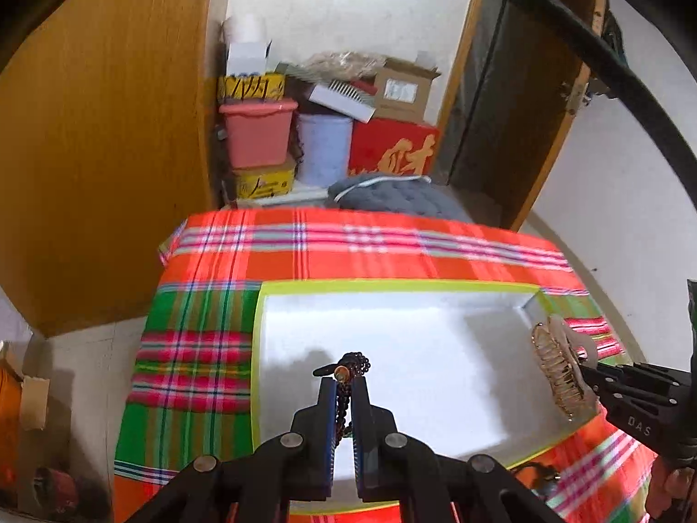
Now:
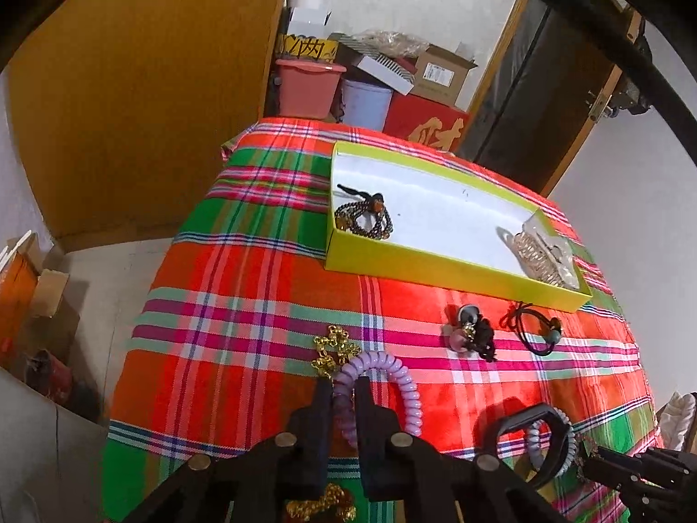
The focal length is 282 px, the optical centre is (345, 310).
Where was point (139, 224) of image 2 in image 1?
[110, 308]
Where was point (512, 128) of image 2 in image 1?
[485, 131]
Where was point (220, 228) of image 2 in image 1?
[152, 456]
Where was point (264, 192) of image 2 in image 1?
[188, 386]
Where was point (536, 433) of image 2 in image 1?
out of view
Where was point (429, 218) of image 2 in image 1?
[399, 375]
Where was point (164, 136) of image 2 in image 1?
[111, 222]
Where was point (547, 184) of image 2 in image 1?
[531, 192]
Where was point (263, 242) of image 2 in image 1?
hidden
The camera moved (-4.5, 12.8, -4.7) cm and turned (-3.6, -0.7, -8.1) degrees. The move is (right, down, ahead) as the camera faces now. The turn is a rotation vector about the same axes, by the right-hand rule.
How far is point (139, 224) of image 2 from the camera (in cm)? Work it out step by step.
In image 1: (110, 308)
Lens distortion: too large to triangulate
Estimated depth ≈ 69.1 cm
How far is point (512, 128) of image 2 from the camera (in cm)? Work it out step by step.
In image 1: (485, 131)
Lens distortion: too large to triangulate
Estimated depth ≈ 137.3 cm
